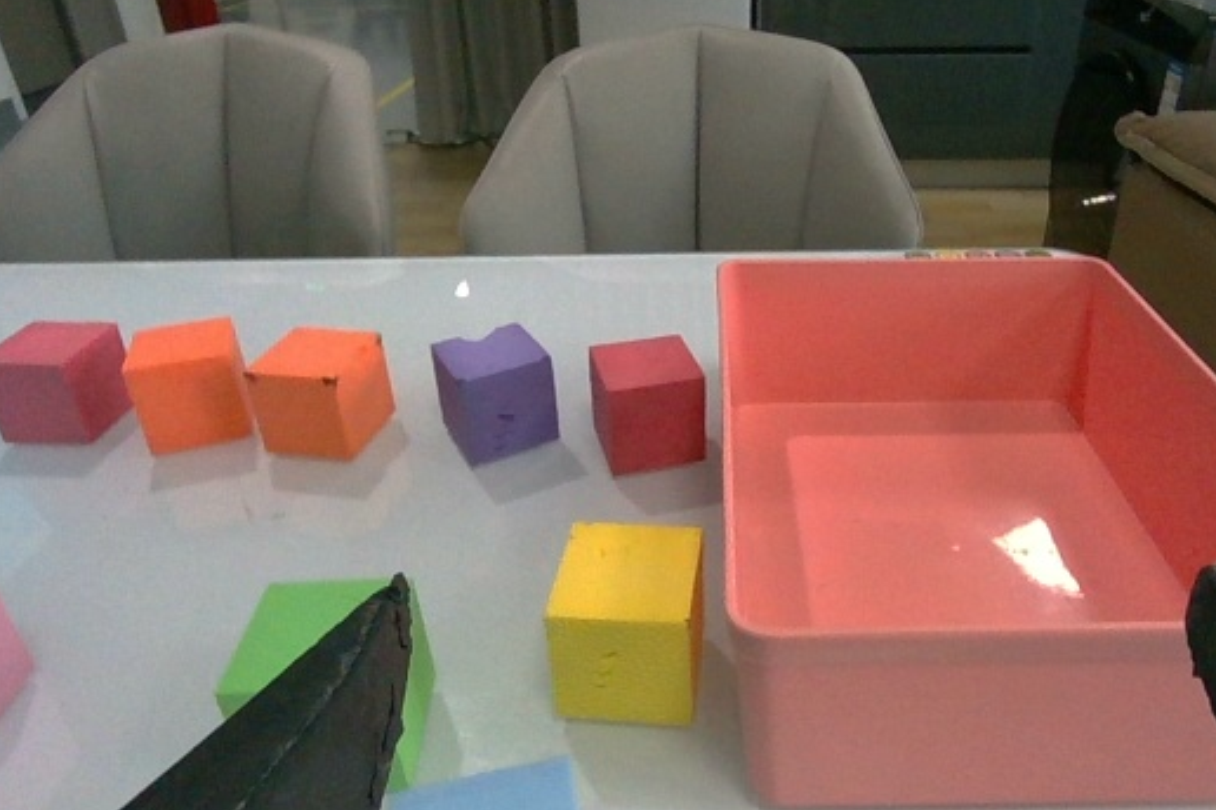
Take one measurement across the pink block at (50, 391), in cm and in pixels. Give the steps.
Actual size ≈ 7.9 cm
Edges: (50, 323), (50, 441)
Apparent size = 441 − 323 = 118 px
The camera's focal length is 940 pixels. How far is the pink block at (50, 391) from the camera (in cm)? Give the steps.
Depth = focal length × actual size ÷ apparent size = 940 × 7.9 ÷ 118 = 62.9 cm
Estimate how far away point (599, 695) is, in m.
0.40
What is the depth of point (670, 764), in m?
0.39
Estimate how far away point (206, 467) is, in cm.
58.7
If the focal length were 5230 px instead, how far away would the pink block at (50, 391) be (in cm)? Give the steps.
Depth = focal length × actual size ÷ apparent size = 5230 × 7.9 ÷ 118 = 350.1 cm
